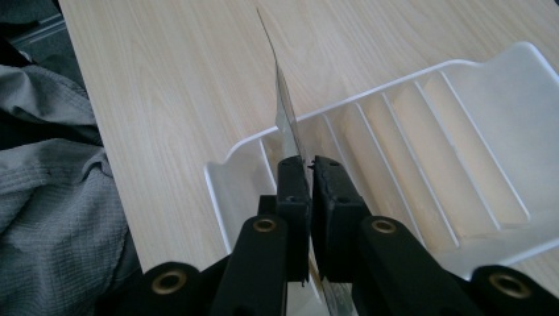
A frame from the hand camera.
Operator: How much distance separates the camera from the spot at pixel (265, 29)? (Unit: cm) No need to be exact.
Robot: 32 centimeters
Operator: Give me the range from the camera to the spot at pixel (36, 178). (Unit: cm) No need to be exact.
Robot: 34 centimeters
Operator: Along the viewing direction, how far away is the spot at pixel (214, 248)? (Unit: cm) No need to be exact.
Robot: 27 centimeters
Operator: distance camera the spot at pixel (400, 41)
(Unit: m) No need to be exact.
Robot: 0.30 meters
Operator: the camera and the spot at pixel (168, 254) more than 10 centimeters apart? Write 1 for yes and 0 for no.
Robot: 1
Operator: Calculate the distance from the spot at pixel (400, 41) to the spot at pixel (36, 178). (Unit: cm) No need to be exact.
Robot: 45 centimeters
